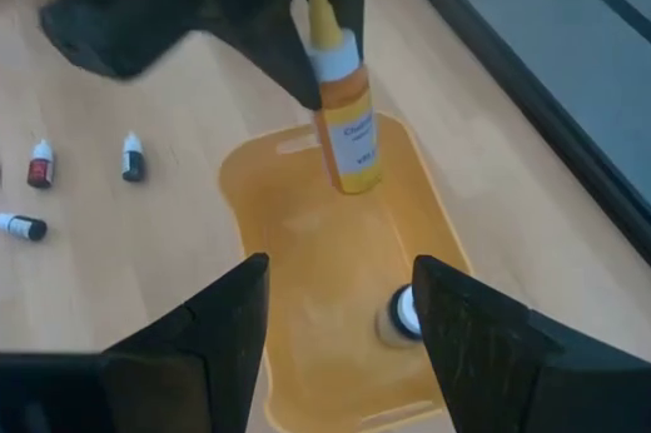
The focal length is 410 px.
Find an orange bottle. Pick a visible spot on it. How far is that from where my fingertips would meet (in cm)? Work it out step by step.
Where the fingertips would meet: at (339, 278), depth ≈ 10.9 cm
Orange bottle: at (344, 117), depth ≈ 21.0 cm
Ahead = object depth − fingertip depth = 21.0 − 10.9 = 10.1 cm
Right of the fingertips ≈ 1.3 cm
Down from the fingertips ≈ -6.7 cm
Straight-line distance = √(ahead² + right² + down²) = √(10.1² + 1.3² + (-6.7)²) = 12.2 cm
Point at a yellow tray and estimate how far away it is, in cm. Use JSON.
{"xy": [353, 386], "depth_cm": 29.7}
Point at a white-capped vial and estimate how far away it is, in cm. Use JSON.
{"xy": [21, 225], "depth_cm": 34.9}
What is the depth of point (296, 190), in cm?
36.0
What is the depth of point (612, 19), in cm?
152.2
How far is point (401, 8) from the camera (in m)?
0.44
